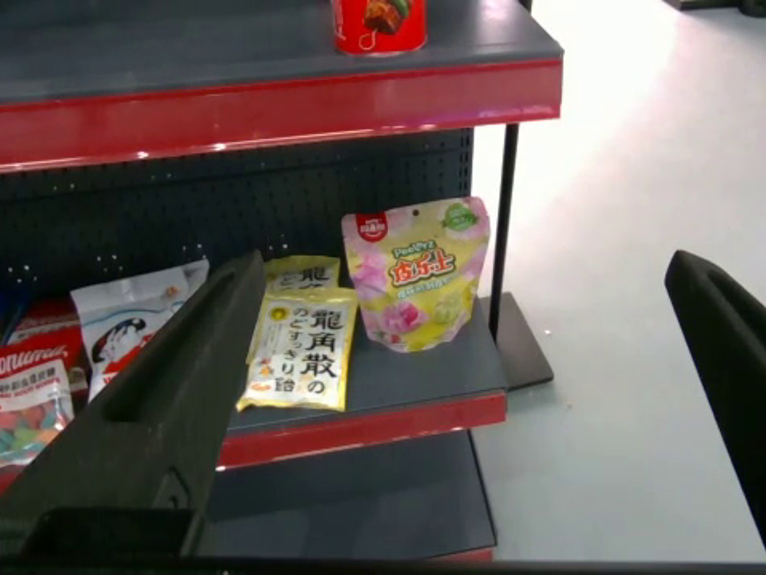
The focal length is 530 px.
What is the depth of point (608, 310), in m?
1.51
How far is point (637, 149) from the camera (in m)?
2.02
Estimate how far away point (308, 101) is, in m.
0.35
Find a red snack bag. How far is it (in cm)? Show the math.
Position in the image: (26, 372)
Opposite edges: (17, 464), (36, 336)
Size in the image = sqrt((36 - 17)^2 + (464 - 336)^2) = 129 px
Physical size: about 16.4 cm
Distance = focal length * physical size / size in the image = 530 * 16.4 / 129 = 67.4 cm
